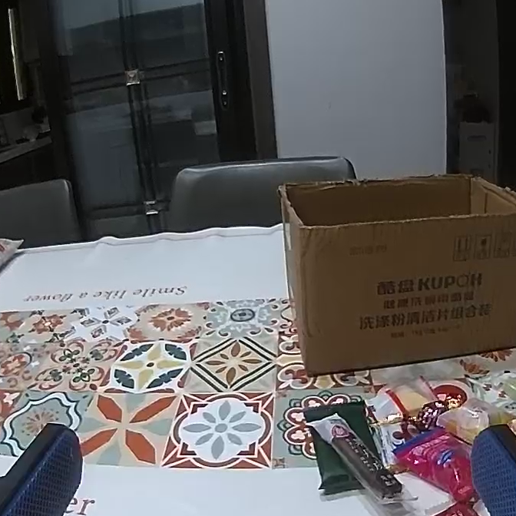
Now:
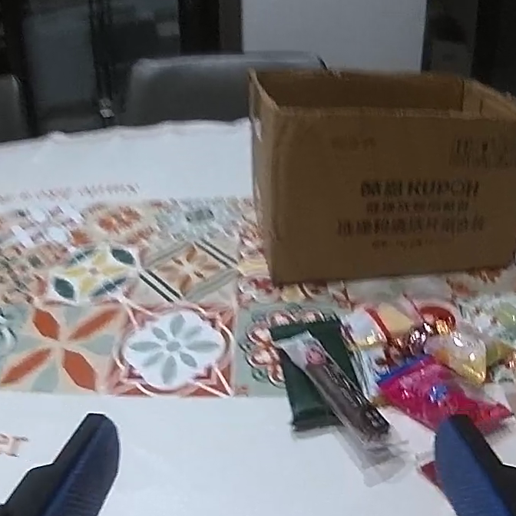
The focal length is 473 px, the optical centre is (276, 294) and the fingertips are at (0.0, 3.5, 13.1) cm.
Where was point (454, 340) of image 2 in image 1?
[463, 413]
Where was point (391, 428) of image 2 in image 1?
[404, 488]
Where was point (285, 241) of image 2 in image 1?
[315, 337]
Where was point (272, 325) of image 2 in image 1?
[306, 408]
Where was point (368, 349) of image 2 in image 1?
[388, 425]
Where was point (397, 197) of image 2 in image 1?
[410, 293]
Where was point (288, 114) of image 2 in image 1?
[311, 229]
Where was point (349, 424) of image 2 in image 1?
[368, 487]
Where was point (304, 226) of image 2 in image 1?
[331, 324]
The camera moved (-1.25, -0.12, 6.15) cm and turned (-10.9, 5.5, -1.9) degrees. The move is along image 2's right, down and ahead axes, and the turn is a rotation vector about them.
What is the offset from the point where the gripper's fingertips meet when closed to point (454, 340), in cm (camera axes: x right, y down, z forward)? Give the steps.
Same point in image 1: (463, 413)
Lens distortion: too large to triangulate
Estimated depth ≈ 30.5 cm
Right of the camera ≈ 12.1 cm
Down from the camera ≈ 3.1 cm
Offset = (right, down, depth) - fingertips = (12.1, 3.1, 30.5) - (0.0, 3.5, 13.1) = (12.1, -0.4, 17.4) cm
Between the fingers? no
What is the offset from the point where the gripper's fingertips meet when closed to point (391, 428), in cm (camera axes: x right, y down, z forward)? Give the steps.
Same point in image 1: (404, 488)
Lens distortion: too large to triangulate
Estimated depth ≈ 28.0 cm
Right of the camera ≈ 7.2 cm
Down from the camera ≈ 8.3 cm
Offset = (right, down, depth) - fingertips = (7.2, 8.3, 28.0) - (0.0, 3.5, 13.1) = (7.2, 4.8, 14.9) cm
Between the fingers? no
